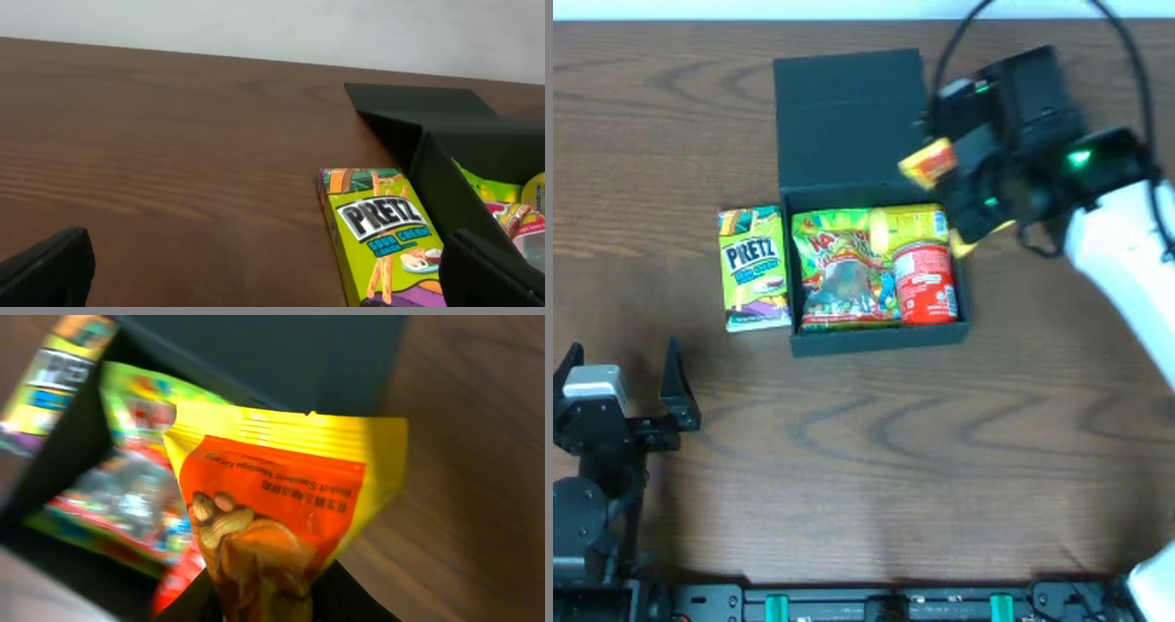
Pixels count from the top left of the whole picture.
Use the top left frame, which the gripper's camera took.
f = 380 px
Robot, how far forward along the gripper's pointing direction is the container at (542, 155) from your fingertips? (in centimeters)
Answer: 22.0 cm
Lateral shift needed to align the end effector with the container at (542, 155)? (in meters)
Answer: 0.252 m to the right
